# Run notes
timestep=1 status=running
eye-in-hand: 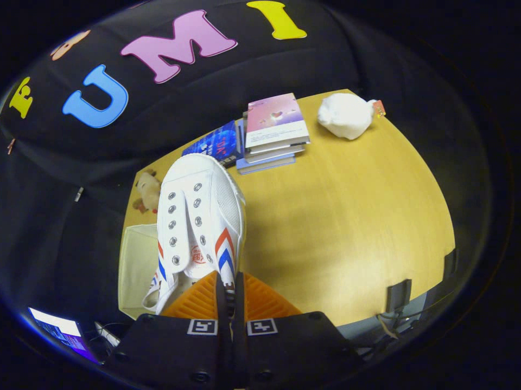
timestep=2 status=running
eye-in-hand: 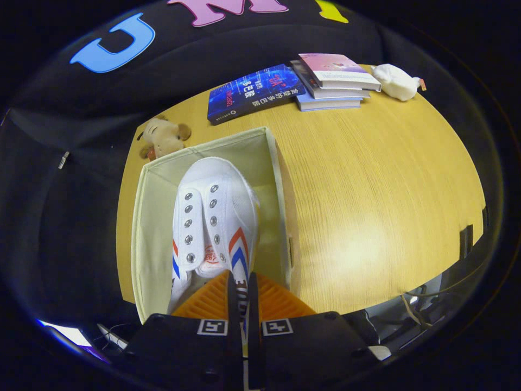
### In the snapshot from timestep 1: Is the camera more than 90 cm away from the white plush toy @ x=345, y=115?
Nope.

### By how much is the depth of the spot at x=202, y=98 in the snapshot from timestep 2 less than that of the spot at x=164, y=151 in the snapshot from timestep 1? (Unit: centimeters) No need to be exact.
27 cm.

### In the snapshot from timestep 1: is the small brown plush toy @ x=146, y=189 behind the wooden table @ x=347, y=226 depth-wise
Yep.

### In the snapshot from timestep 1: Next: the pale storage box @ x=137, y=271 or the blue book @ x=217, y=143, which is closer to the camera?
The pale storage box.

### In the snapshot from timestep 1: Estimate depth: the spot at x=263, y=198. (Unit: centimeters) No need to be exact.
Approx. 46 cm.

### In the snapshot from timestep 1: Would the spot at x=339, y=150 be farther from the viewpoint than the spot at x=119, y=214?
Nope.

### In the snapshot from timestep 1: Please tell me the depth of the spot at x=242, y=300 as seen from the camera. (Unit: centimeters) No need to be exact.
Approx. 9 cm.

